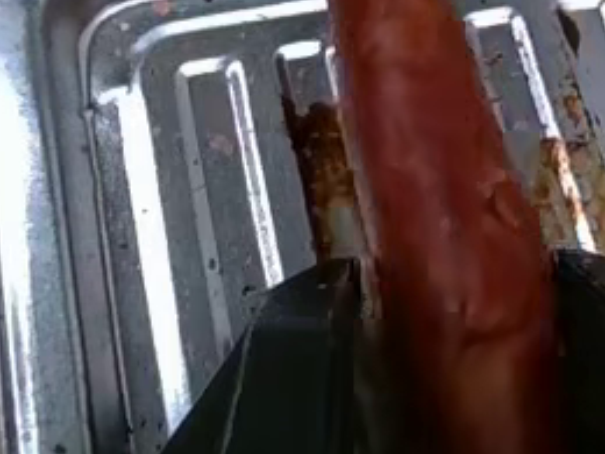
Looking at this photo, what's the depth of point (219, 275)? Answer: Around 4in.
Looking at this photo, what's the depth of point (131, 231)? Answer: Around 4in.
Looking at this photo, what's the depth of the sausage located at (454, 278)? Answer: Around 3in.
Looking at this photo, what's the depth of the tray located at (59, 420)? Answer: Around 4in.
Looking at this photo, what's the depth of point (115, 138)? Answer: Around 4in.
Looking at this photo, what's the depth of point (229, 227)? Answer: Around 4in.
